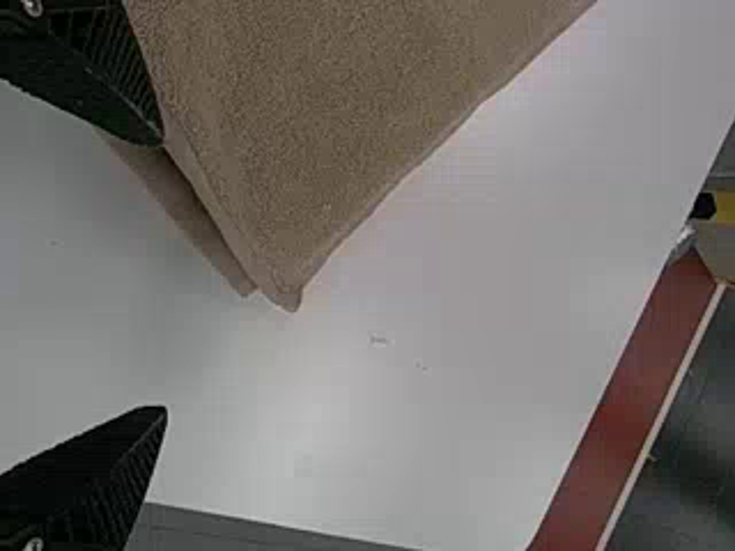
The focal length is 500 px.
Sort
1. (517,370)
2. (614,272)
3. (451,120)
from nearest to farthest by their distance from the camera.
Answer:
(451,120) < (517,370) < (614,272)

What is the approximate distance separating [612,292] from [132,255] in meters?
0.445

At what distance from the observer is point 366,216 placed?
0.314 m

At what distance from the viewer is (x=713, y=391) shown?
3048 millimetres

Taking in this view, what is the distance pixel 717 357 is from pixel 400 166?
343.2 cm

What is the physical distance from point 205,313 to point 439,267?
16.9 cm

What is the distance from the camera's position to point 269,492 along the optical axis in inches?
12.56

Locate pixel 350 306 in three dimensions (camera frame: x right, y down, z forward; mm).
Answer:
(-11, 20, 324)

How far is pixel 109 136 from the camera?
0.224m

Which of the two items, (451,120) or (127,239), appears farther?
(451,120)

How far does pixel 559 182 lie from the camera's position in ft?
1.367

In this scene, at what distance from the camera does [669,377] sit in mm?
2627

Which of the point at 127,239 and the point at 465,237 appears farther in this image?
the point at 465,237

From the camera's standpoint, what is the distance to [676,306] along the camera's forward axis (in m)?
2.490

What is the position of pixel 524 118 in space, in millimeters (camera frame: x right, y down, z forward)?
(119, -119, 377)

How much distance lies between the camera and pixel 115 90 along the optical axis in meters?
0.135

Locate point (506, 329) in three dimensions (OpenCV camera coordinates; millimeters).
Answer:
(117, 45, 420)

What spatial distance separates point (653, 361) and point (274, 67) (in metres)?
2.724

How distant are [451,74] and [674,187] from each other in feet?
1.107

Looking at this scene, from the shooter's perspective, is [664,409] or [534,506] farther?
[664,409]

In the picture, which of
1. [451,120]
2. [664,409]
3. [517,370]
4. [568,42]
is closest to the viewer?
[451,120]

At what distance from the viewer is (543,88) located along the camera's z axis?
38.1cm

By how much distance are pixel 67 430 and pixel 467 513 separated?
1.115 feet
